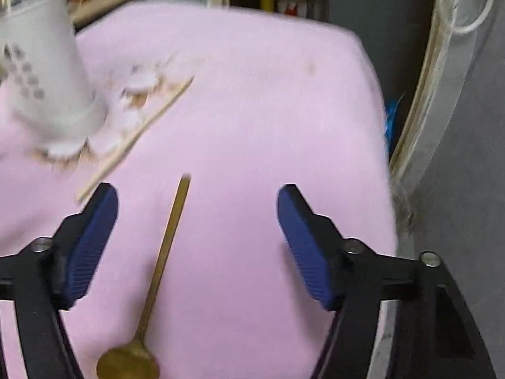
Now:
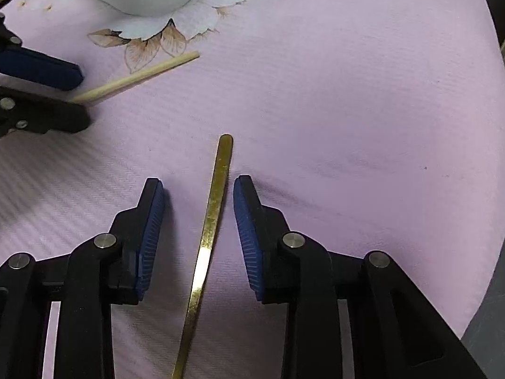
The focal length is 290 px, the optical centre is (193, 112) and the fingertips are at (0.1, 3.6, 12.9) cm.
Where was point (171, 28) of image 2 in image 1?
[87, 148]
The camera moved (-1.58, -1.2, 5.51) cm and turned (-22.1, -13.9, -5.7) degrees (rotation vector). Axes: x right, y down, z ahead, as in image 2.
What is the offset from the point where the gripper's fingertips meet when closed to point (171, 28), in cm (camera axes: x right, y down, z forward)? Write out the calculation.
Same point in image 1: (87, 148)
Lens distortion: small
With the camera's turn undone = (87, 148) rotated by (22.1, 13.9, 5.7) degrees = (163, 28)
Shift in x = 163 - 171 = -8 px, too small to triangulate
Depth by eye ≈ 18.7 cm
Right of the camera = (x - centre x) × depth / focal length = (171 - 193) × 18.7 / 290 = -1.4 cm
Down from the camera = (y - centre y) × depth / focal length = (28 - 112) × 18.7 / 290 = -5.4 cm
Offset = (right, down, depth) - fingertips = (-1.4, -5.4, 18.7) - (0.1, 3.6, 12.9) = (-1.5, -9.0, 5.8) cm
Between the fingers? no
